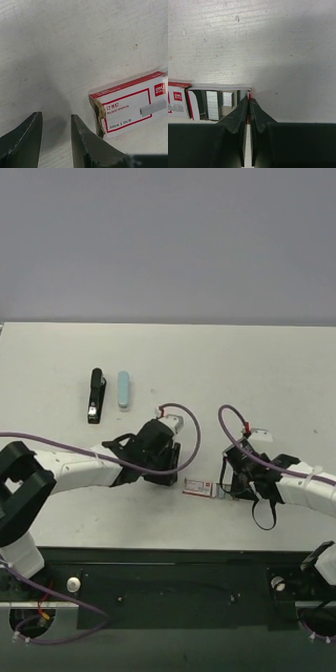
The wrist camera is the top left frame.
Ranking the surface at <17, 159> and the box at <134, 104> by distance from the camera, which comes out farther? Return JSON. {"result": "box at <134, 104>"}
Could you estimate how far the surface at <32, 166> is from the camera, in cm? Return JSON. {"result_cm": 10.4}
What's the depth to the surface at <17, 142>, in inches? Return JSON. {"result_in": 3.3}
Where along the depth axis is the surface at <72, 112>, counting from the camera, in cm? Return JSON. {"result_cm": 15.6}
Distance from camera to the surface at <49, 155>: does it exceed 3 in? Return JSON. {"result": true}
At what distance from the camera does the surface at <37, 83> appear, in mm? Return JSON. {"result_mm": 141}
